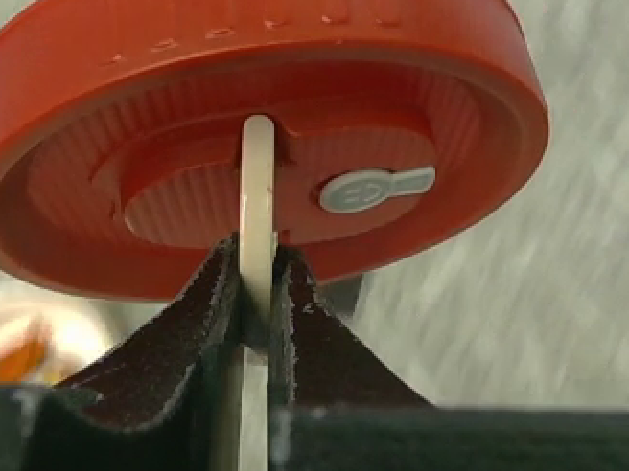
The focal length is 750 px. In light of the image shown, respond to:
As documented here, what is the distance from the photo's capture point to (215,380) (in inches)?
3.35

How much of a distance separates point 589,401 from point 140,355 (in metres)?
0.464

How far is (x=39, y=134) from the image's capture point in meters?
0.110

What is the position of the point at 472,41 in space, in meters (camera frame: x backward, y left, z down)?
(-0.113, -0.024, -0.030)

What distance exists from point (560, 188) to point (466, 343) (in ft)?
0.471

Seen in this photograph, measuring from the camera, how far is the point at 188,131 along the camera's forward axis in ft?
0.442

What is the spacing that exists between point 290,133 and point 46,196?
0.185 feet

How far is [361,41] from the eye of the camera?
0.333ft

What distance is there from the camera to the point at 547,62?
1.989 feet

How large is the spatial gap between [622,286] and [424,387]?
0.161m

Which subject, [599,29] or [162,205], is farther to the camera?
[599,29]

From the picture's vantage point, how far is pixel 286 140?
133 mm

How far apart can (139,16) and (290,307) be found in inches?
1.81

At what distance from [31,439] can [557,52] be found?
63.5cm

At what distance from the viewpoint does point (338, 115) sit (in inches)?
5.23

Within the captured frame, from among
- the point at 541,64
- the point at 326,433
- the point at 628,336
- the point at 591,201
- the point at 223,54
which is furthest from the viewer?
the point at 541,64

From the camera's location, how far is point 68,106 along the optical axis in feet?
0.343

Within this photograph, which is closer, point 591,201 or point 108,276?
point 108,276

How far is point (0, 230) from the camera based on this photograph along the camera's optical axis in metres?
0.144

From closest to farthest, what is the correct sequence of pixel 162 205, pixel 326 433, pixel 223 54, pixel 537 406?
pixel 326 433, pixel 223 54, pixel 162 205, pixel 537 406

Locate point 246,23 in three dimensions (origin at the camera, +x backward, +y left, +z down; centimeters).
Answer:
(-10.0, 0.9, -2.9)

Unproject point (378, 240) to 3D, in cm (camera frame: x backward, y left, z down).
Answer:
(-19.2, -1.6, 0.1)

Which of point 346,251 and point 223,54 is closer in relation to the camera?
point 223,54
